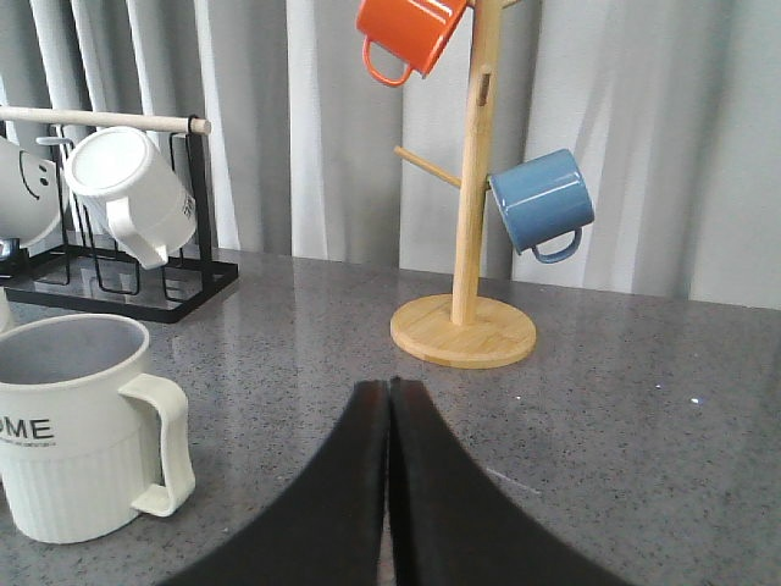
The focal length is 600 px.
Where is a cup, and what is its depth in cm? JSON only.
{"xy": [82, 444], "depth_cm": 29.8}
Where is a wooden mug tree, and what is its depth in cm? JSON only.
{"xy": [461, 330], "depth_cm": 54.1}
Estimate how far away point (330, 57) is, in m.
0.641
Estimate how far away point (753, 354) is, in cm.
53.5
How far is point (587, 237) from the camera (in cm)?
64.9
